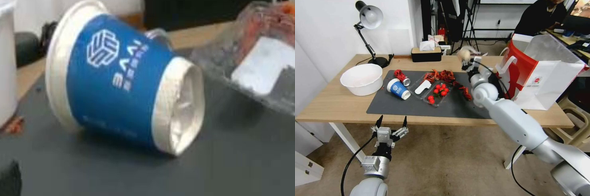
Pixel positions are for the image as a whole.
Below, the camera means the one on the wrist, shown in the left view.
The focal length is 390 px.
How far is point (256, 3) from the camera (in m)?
0.457
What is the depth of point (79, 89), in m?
0.315
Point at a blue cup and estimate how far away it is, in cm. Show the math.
Position in the image: (122, 79)
Edge pixels: (47, 57), (203, 94)
Size in the image = √((203 − 47)² + (94 − 57)²) = 160 px
Physical size ≈ 13.1 cm
Distance = focal length × physical size ÷ size in the image = 390 × 13.1 ÷ 160 = 31.9 cm
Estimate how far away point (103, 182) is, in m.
0.289
